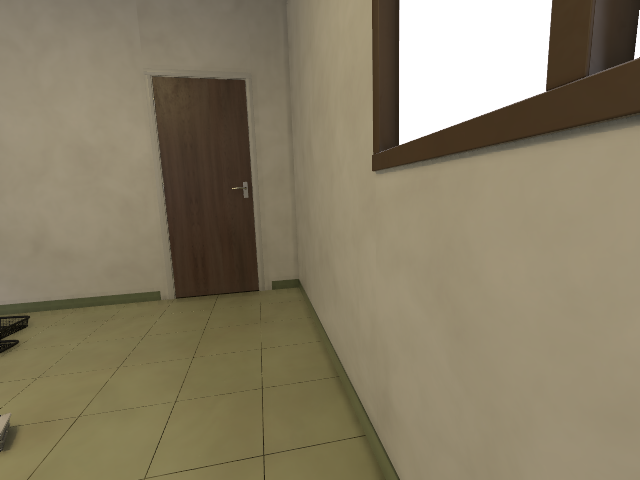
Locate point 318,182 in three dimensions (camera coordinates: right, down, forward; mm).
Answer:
(-9, -346, 1822)

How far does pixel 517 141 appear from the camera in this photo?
1.398ft

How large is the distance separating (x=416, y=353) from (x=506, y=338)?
31.8 cm

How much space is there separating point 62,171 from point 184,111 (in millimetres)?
1135

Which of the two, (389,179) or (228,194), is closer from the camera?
(389,179)

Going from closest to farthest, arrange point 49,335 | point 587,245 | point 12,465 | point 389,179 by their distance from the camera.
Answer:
point 587,245 → point 389,179 → point 12,465 → point 49,335

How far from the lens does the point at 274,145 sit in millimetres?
2884

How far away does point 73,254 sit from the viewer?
8.770ft

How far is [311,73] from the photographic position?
5.982 feet

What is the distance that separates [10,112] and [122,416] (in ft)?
8.759

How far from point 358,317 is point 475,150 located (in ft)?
2.764

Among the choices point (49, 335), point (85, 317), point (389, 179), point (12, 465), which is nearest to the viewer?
point (389, 179)

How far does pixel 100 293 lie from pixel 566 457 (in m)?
3.321

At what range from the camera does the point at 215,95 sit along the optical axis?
272.9 centimetres

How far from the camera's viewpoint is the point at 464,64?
599 mm

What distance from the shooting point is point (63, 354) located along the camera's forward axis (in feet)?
6.235

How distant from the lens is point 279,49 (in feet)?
9.109

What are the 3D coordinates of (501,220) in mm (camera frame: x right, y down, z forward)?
(277, -30, 463)

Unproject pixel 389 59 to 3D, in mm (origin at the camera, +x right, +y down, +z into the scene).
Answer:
(195, -508, 853)

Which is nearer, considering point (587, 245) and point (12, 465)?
point (587, 245)

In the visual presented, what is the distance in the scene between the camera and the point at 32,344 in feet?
6.729

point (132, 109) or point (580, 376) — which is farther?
point (132, 109)

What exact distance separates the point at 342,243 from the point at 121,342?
5.632ft
